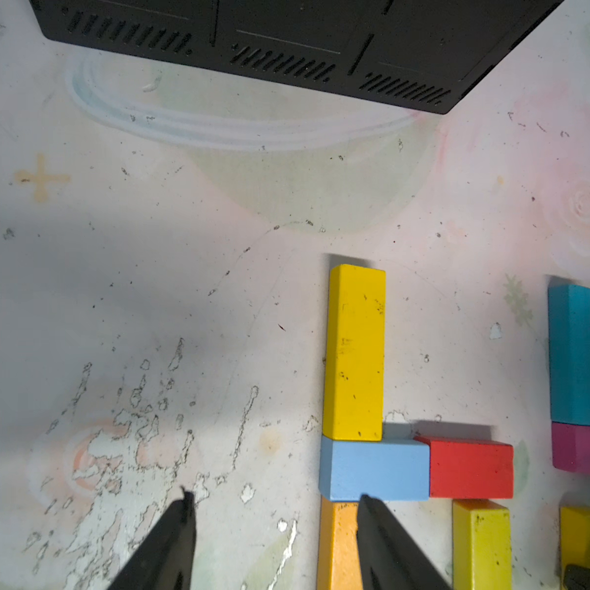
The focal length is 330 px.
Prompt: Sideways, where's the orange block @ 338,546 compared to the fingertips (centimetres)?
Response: right by 3.1

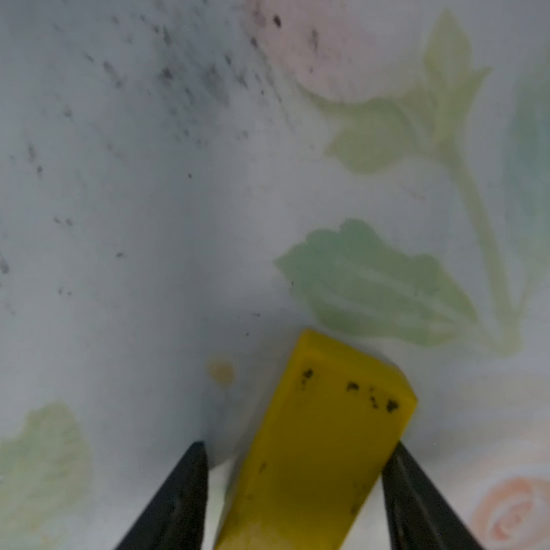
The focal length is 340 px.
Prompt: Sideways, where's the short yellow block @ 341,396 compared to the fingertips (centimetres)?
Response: right by 1.3

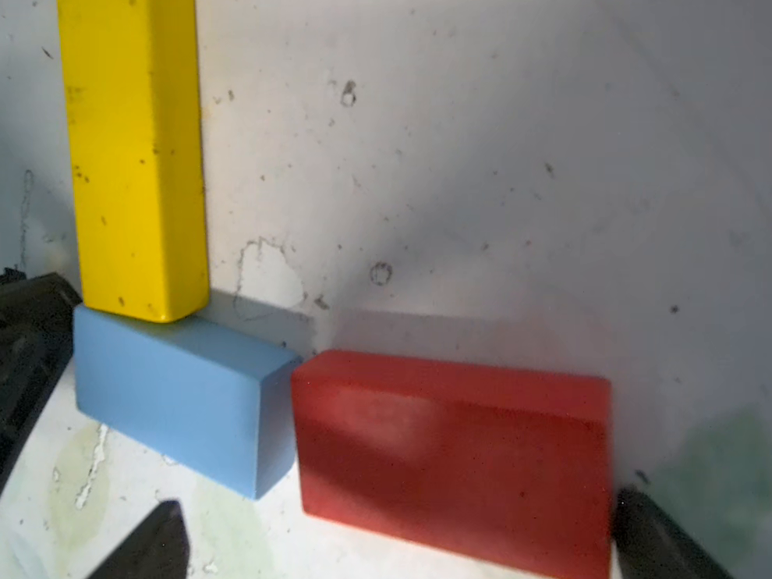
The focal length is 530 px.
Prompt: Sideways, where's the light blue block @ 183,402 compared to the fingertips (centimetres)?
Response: left by 4.6

